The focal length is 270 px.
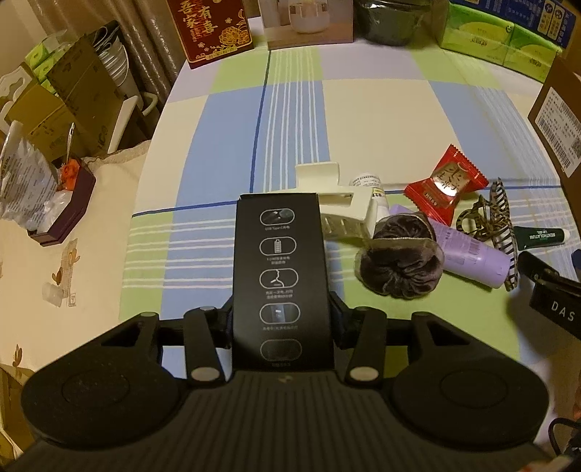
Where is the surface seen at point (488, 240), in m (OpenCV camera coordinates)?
(0.176, 0.007, 0.186)

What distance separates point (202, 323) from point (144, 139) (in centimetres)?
126.6

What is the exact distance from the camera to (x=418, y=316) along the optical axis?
0.089 meters

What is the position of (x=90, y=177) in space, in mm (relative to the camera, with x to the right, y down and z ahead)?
(-582, -163, 648)

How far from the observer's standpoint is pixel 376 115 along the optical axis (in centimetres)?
25.7

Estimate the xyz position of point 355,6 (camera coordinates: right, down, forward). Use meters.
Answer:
(0.101, -0.322, 0.277)

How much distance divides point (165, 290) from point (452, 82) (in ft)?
1.363

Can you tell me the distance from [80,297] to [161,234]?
0.500 m

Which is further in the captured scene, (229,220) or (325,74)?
(325,74)

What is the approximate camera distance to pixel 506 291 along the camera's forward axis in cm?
16.4

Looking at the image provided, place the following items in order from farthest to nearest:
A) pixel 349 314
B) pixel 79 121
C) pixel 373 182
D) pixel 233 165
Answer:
pixel 79 121 → pixel 233 165 → pixel 373 182 → pixel 349 314

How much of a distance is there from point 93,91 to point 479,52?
3.699 feet

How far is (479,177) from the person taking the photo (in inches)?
7.39

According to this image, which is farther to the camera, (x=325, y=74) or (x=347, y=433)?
(x=325, y=74)

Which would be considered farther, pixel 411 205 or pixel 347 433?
pixel 411 205

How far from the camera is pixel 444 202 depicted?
0.191 meters

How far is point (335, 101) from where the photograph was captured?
0.894ft

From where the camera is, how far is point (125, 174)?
0.643 metres

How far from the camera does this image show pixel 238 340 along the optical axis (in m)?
0.100

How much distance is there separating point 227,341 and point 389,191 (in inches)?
7.06

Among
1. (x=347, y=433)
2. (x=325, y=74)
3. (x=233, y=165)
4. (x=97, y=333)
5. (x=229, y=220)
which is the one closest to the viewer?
(x=347, y=433)

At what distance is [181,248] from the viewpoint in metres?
0.219

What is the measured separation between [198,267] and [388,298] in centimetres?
14.8
